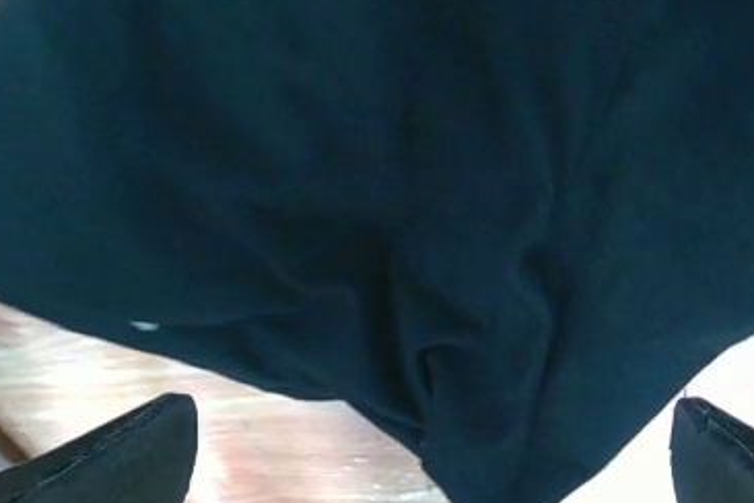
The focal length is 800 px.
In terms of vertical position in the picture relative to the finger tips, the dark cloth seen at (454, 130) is further up.
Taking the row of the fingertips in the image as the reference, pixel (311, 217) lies above it.
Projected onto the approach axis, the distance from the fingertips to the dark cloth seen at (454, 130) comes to 6.5 centimetres.
